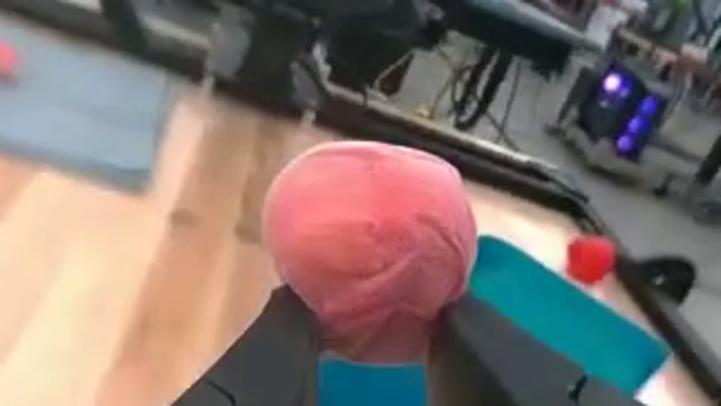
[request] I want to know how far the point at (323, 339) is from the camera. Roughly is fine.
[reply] 10 cm
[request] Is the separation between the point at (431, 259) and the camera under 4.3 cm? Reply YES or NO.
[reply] NO
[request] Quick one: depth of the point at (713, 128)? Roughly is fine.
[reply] 489 cm
